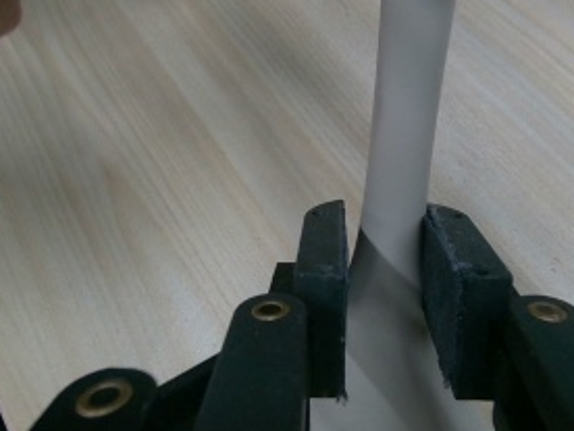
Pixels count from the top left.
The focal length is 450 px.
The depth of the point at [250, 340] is 6.5 centimeters.
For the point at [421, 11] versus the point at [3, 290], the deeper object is the point at [3, 290].
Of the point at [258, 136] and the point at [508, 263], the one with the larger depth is the point at [258, 136].
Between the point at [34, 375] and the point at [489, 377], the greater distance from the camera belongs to the point at [34, 375].
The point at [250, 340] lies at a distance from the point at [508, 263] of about 10.1 centimeters.
